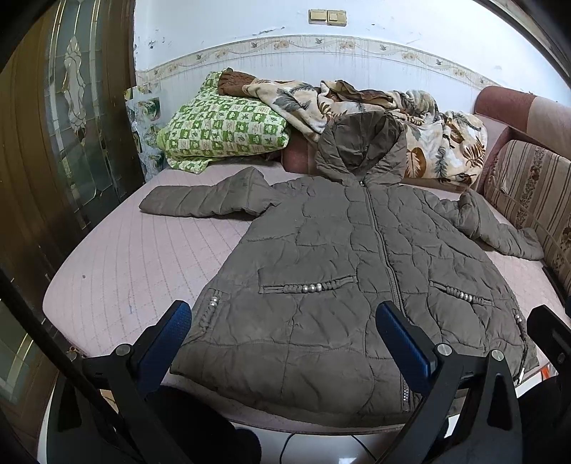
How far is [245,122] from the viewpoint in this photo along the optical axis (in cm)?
64.3

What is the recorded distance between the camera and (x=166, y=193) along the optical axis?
1.923 ft

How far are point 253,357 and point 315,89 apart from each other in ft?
3.085

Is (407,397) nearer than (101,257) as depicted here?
Yes

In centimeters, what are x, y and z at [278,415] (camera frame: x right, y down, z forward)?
(-0.6, 19.6, 18.5)

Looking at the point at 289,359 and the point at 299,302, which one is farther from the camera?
the point at 299,302

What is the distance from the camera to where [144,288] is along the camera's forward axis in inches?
12.62

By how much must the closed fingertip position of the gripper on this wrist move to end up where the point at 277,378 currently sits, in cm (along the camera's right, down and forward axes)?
(-0.7, 11.0, 6.2)

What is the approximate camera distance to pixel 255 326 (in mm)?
246

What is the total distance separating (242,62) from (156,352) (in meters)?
1.160

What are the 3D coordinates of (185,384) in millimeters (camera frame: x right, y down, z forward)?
(-123, 183, 209)

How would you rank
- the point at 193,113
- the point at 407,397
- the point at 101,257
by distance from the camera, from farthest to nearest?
1. the point at 193,113
2. the point at 101,257
3. the point at 407,397

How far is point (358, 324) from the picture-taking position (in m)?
0.241

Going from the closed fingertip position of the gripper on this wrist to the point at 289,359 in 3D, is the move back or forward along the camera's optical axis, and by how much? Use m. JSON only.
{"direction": "forward", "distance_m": 0.080}

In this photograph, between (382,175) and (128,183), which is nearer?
(382,175)

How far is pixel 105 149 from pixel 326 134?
1052mm

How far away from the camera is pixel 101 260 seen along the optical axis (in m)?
0.378

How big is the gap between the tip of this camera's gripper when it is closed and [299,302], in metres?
0.159

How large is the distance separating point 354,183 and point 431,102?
0.620 m

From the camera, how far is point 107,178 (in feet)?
2.685

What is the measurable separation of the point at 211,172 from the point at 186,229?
350 mm

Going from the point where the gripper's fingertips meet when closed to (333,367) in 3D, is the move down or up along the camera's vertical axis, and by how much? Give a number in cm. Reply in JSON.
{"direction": "down", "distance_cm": 10.2}

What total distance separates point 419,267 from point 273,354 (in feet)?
0.889

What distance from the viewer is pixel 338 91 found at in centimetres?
73.5

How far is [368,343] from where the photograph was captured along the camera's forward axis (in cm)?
22.0

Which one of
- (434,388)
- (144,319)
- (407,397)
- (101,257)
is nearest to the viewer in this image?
(434,388)

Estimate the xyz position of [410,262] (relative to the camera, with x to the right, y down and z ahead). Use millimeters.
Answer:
(215, 41, 329)
